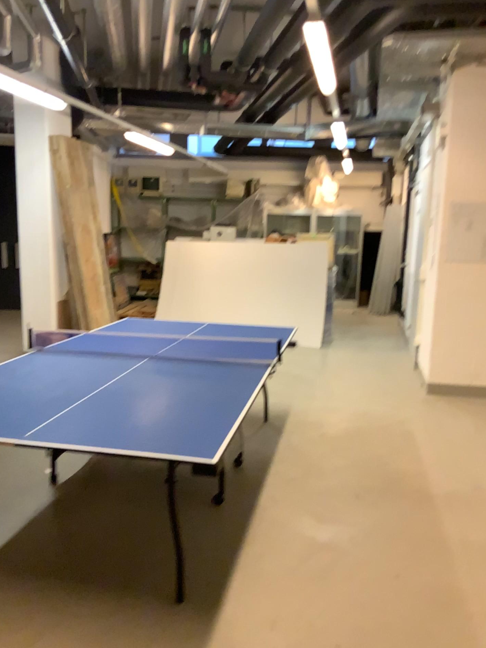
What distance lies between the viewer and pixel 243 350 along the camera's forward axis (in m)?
3.14

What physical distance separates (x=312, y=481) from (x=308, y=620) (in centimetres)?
125

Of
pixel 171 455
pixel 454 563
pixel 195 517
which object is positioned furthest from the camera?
pixel 195 517

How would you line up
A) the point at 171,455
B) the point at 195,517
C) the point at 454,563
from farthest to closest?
the point at 195,517
the point at 454,563
the point at 171,455

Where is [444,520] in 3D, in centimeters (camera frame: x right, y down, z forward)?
(110, 108, 300)

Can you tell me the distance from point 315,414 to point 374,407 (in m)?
0.62

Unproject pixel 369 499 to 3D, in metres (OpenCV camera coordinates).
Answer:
(0.74, 1.03, 3.19)

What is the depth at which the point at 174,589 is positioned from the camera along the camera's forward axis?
234 cm

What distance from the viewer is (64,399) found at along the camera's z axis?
2504 mm

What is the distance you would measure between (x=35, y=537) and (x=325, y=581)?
143cm

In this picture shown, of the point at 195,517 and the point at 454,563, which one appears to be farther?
the point at 195,517

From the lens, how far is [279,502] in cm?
313

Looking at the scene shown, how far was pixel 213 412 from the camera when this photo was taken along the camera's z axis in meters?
2.36

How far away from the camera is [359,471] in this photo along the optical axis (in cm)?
358

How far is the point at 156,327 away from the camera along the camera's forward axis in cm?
383

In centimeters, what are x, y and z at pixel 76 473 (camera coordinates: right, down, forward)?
(-104, 94, 341)

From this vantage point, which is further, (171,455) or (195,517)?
(195,517)

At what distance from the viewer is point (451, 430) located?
175 inches

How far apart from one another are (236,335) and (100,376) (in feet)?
3.00

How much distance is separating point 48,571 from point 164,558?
0.52 meters

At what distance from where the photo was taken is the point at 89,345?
3.28 m

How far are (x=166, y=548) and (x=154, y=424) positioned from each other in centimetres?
82
